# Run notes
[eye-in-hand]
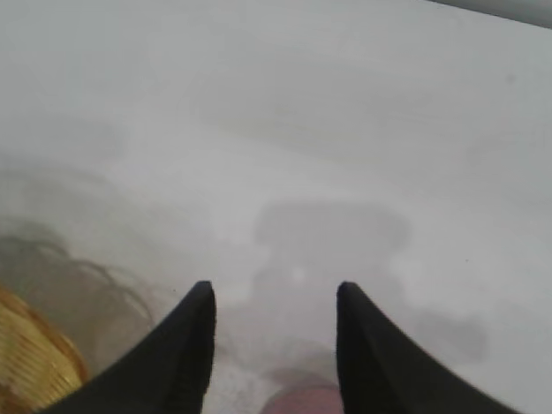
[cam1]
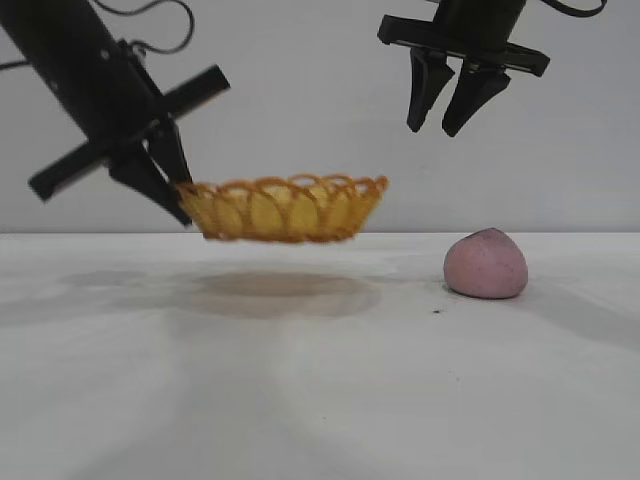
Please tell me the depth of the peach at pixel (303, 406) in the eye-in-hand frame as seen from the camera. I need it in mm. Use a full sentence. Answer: Seen from the camera, the peach at pixel (303, 406) in the eye-in-hand frame lies at a depth of 264 mm.
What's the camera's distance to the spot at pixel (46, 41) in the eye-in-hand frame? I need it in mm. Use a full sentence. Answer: The camera sees the spot at pixel (46, 41) in the eye-in-hand frame at a depth of 339 mm.
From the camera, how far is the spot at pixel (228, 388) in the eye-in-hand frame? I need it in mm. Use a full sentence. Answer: Along the camera's viewing axis, the spot at pixel (228, 388) in the eye-in-hand frame is 274 mm out.
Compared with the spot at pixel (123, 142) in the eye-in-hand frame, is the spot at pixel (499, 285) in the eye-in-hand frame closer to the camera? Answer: Yes
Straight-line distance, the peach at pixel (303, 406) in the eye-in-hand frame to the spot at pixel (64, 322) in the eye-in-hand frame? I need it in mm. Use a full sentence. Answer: The distance of the peach at pixel (303, 406) in the eye-in-hand frame from the spot at pixel (64, 322) in the eye-in-hand frame is about 160 mm.
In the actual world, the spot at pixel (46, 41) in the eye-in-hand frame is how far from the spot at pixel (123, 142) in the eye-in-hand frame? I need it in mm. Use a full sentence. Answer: Measured point to point, the spot at pixel (46, 41) in the eye-in-hand frame and the spot at pixel (123, 142) in the eye-in-hand frame are 106 mm apart.
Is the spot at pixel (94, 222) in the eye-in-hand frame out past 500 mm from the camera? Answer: No
